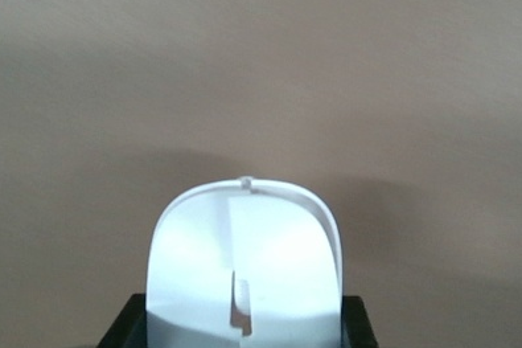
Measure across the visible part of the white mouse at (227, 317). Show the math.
Physical span ≈ 5.2 cm
Opposite edges: (148, 318), (340, 316)
Span in the image = √((340 − 148)² + (318 − 316)²) = 192 px
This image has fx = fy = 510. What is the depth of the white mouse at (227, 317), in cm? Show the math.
Depth = focal length × physical span / span in the image = 510 × 5.2 / 192 = 13.8 cm
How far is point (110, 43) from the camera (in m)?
0.21
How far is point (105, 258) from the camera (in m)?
0.22
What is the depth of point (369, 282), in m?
0.21
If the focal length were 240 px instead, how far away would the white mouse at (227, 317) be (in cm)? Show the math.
Depth = focal length × physical span / span in the image = 240 × 5.2 / 192 = 6.5 cm
